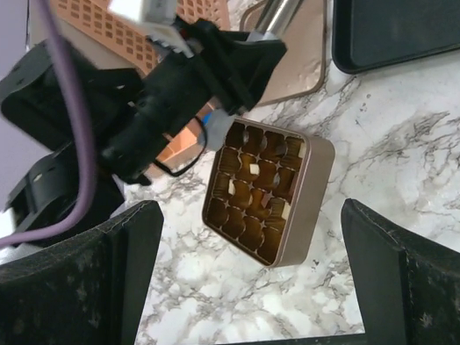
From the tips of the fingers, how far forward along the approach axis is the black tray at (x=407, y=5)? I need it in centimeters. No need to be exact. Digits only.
33
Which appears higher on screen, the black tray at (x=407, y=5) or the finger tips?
the black tray at (x=407, y=5)
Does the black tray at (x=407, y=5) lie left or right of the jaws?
right
